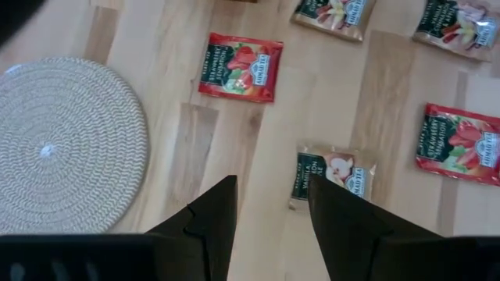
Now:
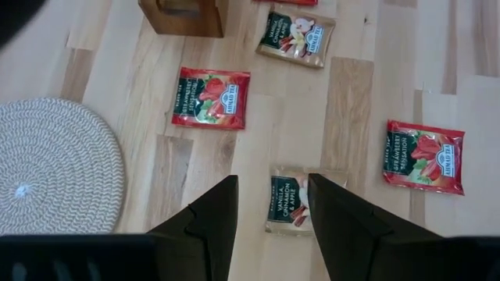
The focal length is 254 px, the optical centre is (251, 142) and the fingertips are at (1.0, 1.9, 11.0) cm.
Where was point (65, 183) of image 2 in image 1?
[88, 145]
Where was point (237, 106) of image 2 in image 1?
[267, 77]
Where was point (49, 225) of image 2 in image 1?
[74, 186]
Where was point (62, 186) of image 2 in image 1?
[86, 149]
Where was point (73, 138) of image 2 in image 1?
[97, 101]
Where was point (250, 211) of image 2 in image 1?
[274, 187]
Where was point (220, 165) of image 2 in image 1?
[246, 138]
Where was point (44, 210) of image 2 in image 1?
[68, 171]
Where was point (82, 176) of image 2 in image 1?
[105, 139]
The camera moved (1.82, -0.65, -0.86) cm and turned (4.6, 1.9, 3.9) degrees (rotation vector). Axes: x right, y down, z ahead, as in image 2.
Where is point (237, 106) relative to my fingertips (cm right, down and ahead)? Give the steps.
In image 1: (267, 77)
Lens distortion: small
With the camera's turn undone = (267, 77) rotated by (-4.6, -1.9, -3.9) degrees = (255, 98)
Parallax in x = 255 - 237 = 18 px
Pixels from centre = 255 - 251 = 4 px
Depth = (focal length · move right - pixels from centre · move ahead) / parallax = (254 · 1.82 - 4 · (-0.86)) / 18 = (462.28 - (-3.44)) / 18 = 465.72 / 18 = 25.9 cm
Right of the camera = (x - centre x) · depth / focal length = (237 - 251) · 25.9 / 254 = -1.4 cm
Down from the camera = (y - centre y) · depth / focal length = (106 - 142) · 25.9 / 254 = -3.7 cm
From the fingertips = (right, down, depth) - fingertips = (-1.4, -3.7, 25.9) - (1.0, 1.9, 11.0) = (-2.4, -5.6, 14.9) cm
Is that point where the fingertips would close? no
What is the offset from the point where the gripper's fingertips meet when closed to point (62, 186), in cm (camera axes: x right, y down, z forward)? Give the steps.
In image 1: (86, 149)
Lens distortion: small
With the camera's turn undone = (86, 149) rotated by (-4.6, -1.9, -3.9) degrees = (74, 182)
Parallax in x = 74 - 62 = 12 px
Pixels from centre = 74 - 251 = -177 px
Depth = (focal length · move right - pixels from centre · move ahead) / parallax = (254 · 1.82 - (-177) · (-0.86)) / 12 = (462.28 - 152.22) / 12 = 310.06 / 12 = 25.8 cm
Right of the camera ≈ -19.4 cm
Down from the camera ≈ 4.5 cm
From the fingertips = (right, down, depth) - fingertips = (-19.4, 4.5, 25.8) - (1.0, 1.9, 11.0) = (-20.4, 2.6, 14.8) cm
Is that point where the fingertips would close? no
